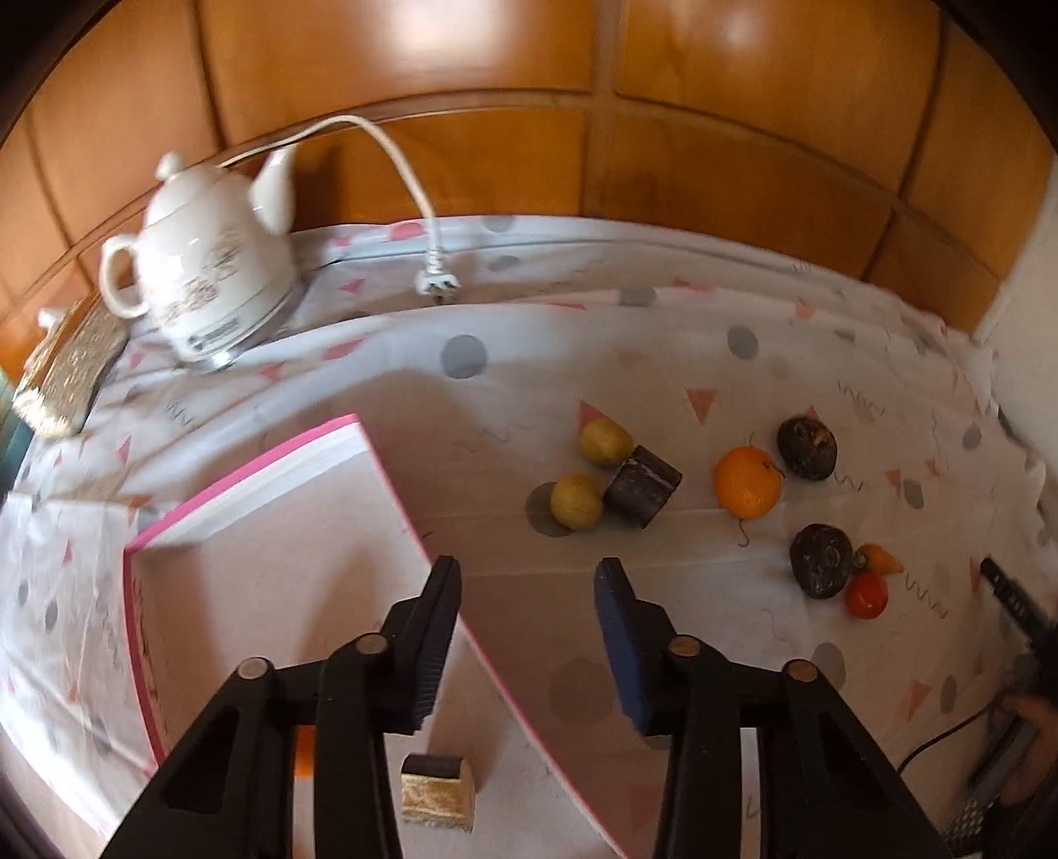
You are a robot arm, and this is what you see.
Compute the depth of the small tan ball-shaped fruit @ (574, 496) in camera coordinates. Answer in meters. Approximately 0.188 m
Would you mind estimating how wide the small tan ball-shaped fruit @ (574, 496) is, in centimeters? Approximately 2.4 cm
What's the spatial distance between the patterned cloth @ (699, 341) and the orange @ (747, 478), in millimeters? Approximately 137 mm
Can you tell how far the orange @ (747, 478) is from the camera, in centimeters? Approximately 19.3 cm
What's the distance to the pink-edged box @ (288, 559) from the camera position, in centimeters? Approximately 18.5 cm
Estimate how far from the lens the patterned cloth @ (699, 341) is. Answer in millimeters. Approximately 284 mm
